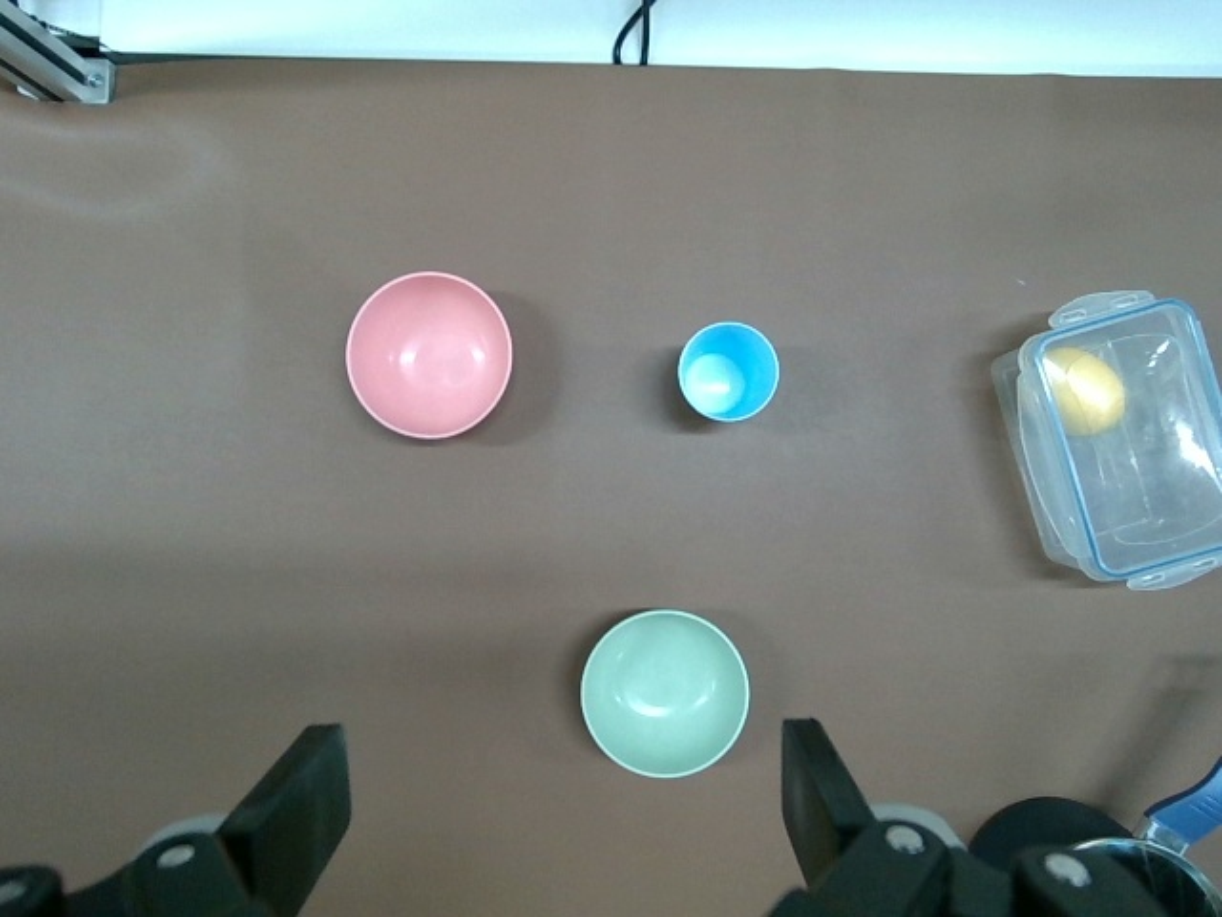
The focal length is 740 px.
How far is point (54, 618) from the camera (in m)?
0.64
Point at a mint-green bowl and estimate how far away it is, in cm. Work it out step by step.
Pixel: (663, 679)
Edges: (581, 693), (749, 693)
Apparent size = 749 - 581 = 168 px
True size ≈ 13.9 cm
Distance = focal length × true size / apparent size = 740 × 13.9 / 168 = 61.2 cm
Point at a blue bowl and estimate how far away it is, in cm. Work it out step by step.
Pixel: (728, 362)
Edges: (678, 371), (778, 371)
Apparent size = 778 - 678 = 100 px
True size ≈ 8.0 cm
Distance = focal length × true size / apparent size = 740 × 8.0 / 100 = 59.2 cm
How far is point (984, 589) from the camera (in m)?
0.63
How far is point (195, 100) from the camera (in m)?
0.65
